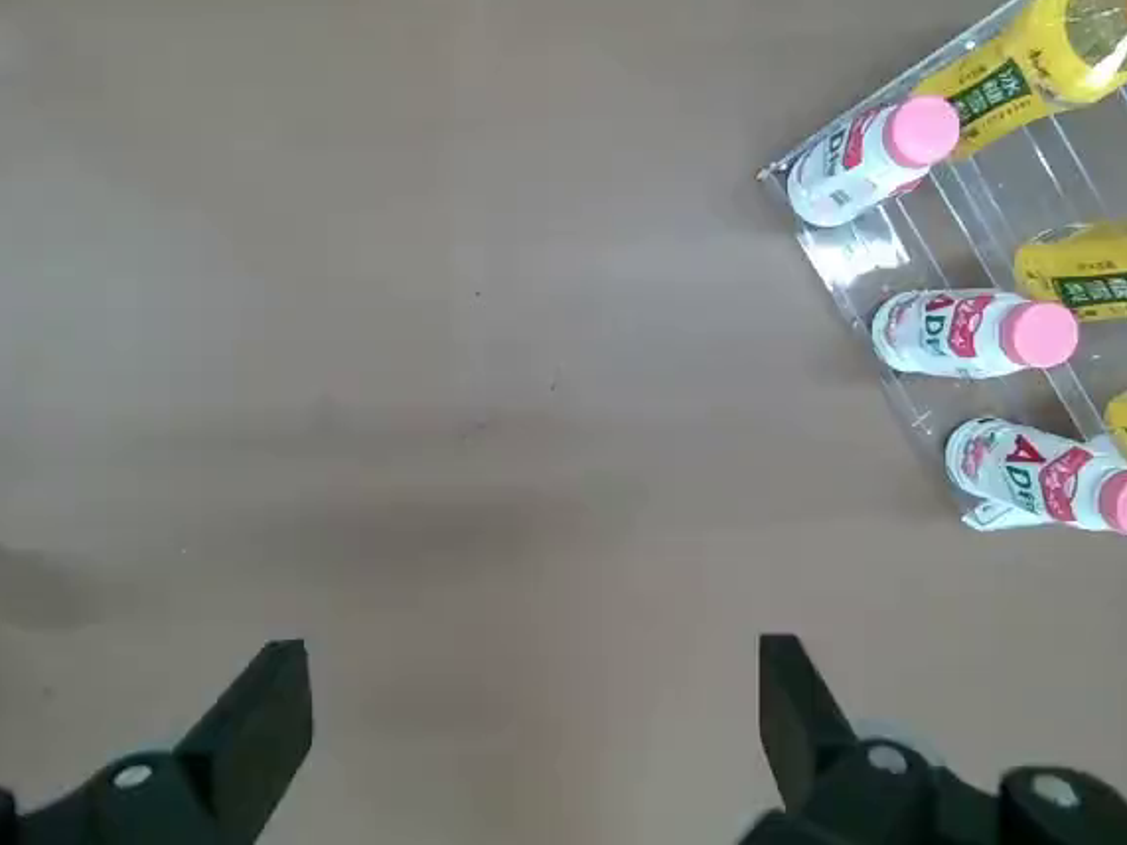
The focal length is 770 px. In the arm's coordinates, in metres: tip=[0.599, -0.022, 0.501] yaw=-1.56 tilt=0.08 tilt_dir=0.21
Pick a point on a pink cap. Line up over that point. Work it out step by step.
Pink cap: pixel (920, 133)
Going straight down, the gripper lands at: (584, 414)
Offset right in the picture ≈ 0.198 m
Offset up in the picture ≈ 0.181 m
Picture right, in the arm's axes = (cos(yaw), sin(yaw)) = (cos(-1.56), sin(-1.56)) = (0.011, -1.000)
Picture up, in the arm's axes = (-sin(yaw), cos(yaw)) = (1.000, 0.011)
Move = offset right × picture right + offset up × picture up = 0.198 × (0.011, -1.000) + 0.181 × (1.000, 0.011) = (0.183, -0.196) m
Target = tip + move = (0.599, -0.022) + (0.183, -0.196) = (0.782, -0.218) m
Length of the move = √(0.183² + (-0.196)²) = 0.268 m
Lined up to begin with (within 0.02 m)? 0.268 ≥ 0.02, so no
